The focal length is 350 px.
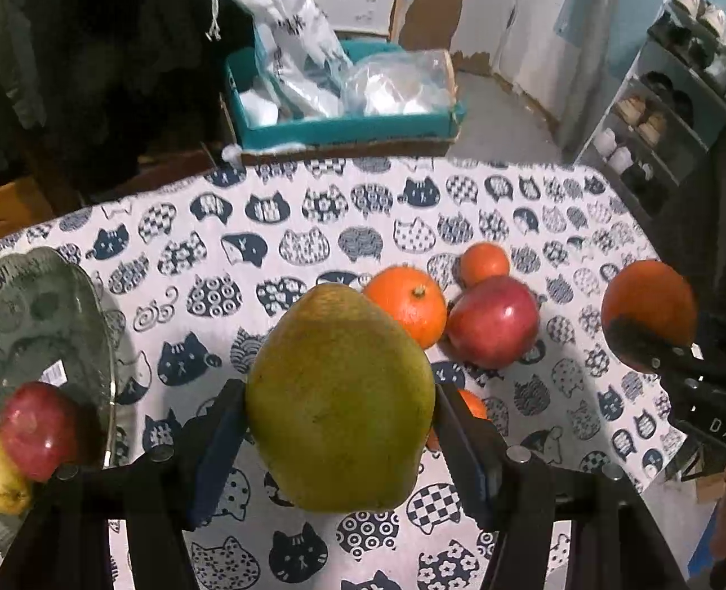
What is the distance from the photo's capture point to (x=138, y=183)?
0.592 metres

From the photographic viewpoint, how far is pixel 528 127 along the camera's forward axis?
1.317 meters

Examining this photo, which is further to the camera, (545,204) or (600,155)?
(600,155)

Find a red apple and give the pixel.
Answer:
[39, 430]

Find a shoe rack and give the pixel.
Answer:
(678,101)

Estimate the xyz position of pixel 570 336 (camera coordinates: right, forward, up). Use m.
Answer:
(0.210, 0.303, -0.041)

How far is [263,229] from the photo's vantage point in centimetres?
27.7

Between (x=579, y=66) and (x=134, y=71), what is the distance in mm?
1552

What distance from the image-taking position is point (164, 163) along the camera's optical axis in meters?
0.617

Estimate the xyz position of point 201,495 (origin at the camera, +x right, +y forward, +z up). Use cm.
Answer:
(-3.7, 6.4, -4.7)

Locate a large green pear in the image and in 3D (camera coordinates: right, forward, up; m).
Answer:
(340, 399), at (-0.006, 0.090, -0.028)

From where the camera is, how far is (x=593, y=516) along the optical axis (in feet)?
0.176

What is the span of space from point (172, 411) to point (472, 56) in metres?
1.955

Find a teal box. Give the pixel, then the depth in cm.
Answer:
[340, 123], 41.8 cm

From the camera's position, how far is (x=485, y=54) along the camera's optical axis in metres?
1.434

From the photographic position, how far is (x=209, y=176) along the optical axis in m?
0.279

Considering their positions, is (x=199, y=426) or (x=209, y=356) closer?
(x=199, y=426)

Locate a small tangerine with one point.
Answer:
(484, 261)

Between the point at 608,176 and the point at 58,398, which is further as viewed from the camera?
the point at 608,176

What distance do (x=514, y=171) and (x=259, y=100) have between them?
0.384 meters

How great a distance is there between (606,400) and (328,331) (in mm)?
314

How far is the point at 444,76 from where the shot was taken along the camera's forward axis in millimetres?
430

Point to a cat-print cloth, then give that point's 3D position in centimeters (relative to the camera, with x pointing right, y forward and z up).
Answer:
(284, 230), at (-6.6, 28.2, 5.4)
